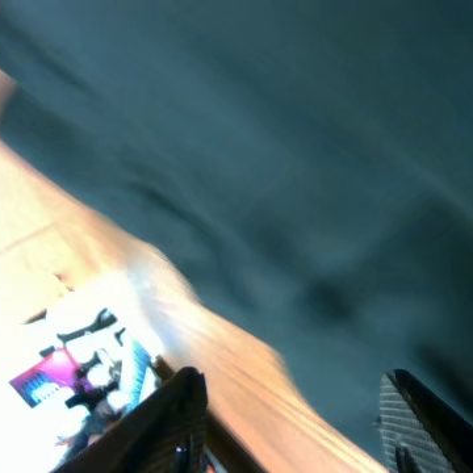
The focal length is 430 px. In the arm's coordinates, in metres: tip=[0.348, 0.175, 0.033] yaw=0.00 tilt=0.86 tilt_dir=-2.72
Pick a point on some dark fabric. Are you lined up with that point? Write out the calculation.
Dark fabric: pixel (410, 170)
Where the gripper would land if lowered vertically: (402, 292)
Gap right in the image ≈ -0.006 m
Gap up in the image ≈ 0.036 m
Image right, in the arm's axes = (cos(yaw), sin(yaw)) = (cos(0.00), sin(0.00)) = (1.000, 0.000)
Image up, in the arm's axes = (-sin(yaw), cos(yaw)) = (0.000, 1.000)
Move = gap right · image right + gap up · image up = -0.006 · (1.000, 0.000) + 0.036 · (0.000, 1.000) = (-0.006, 0.036) m
Goal = tip + move = (0.348, 0.175) + (-0.006, 0.036) = (0.342, 0.211) m
Length of the move = √((-0.006)² + 0.036²) = 0.036 m
Lined up (within 0.02 m)? 0.036 ≥ 0.02, so no
